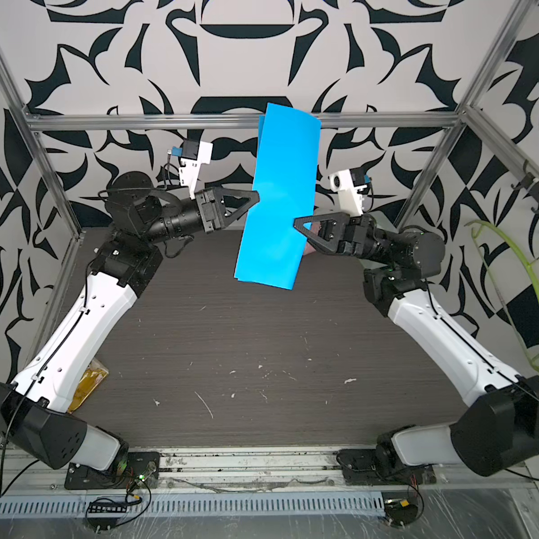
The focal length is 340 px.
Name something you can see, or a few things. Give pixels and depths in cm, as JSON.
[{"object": "yellow plastic packet", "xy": [93, 376], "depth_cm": 87.8}]
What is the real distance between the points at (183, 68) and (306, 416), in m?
0.908
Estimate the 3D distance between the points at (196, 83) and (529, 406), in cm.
91.0
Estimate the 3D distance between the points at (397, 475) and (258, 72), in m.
0.963
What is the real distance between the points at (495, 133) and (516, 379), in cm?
65.8
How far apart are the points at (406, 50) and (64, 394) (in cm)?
101.8
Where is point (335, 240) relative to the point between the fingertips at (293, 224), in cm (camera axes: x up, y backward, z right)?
-2.7, 0.8, 6.5
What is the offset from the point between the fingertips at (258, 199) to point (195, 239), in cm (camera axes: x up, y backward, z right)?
-6.5, -1.4, -10.5
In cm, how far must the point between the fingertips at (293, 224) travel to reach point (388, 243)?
16.0
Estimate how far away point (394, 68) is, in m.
0.854
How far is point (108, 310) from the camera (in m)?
0.460
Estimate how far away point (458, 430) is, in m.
0.464
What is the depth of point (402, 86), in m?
0.883
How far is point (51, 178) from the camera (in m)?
1.067
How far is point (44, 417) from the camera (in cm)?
38.7
